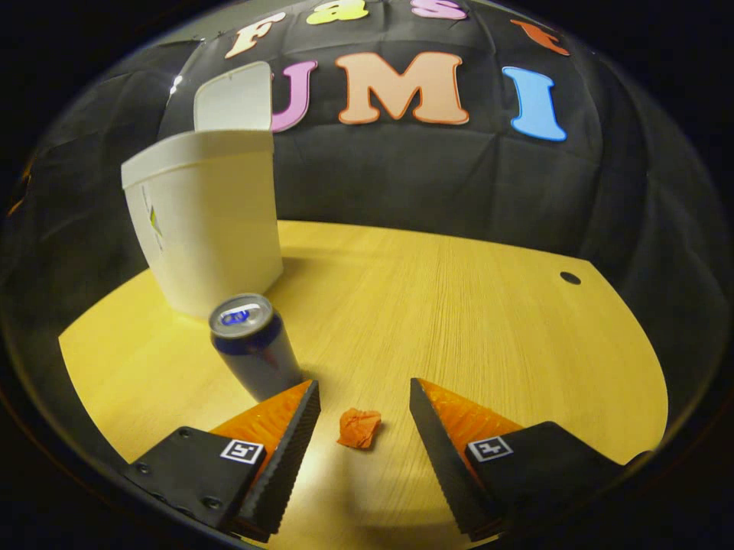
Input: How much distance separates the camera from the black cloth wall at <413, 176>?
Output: 63.6 centimetres
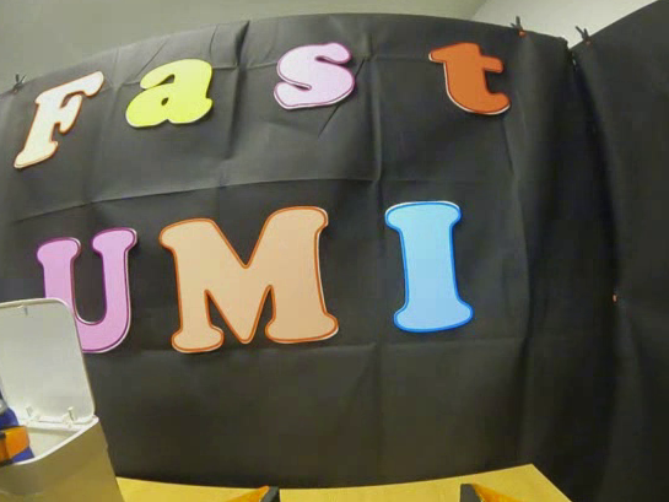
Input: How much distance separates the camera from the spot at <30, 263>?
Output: 83.2 centimetres
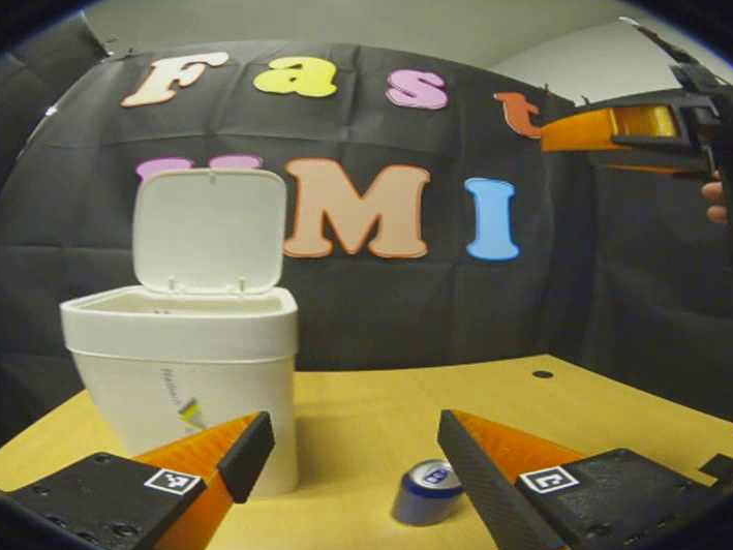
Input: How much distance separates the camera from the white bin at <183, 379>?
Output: 21.9 centimetres
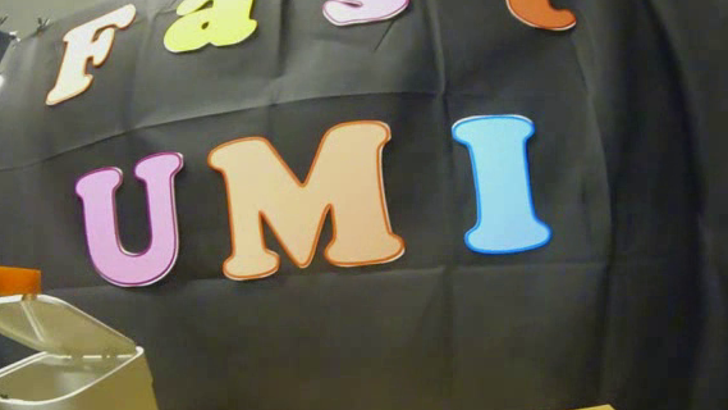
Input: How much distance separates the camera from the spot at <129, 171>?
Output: 86.3 centimetres
